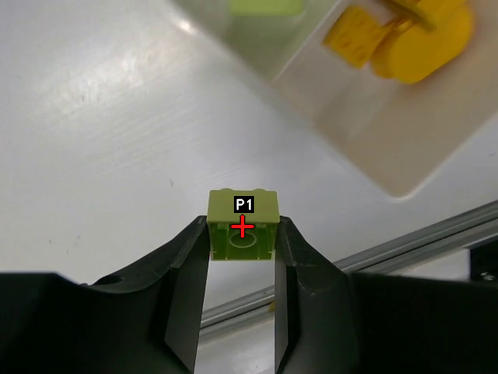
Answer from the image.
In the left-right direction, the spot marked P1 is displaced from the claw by three millimetres right.
